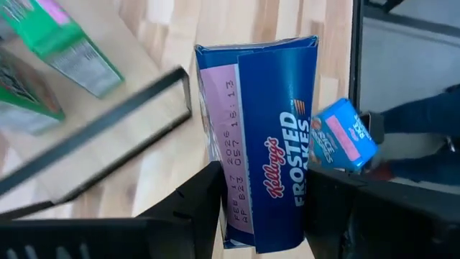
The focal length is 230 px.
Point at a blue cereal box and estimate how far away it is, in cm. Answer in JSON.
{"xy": [262, 137], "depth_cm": 8.2}
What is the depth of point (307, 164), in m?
0.084
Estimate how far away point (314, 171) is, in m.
0.084
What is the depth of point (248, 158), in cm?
8.5
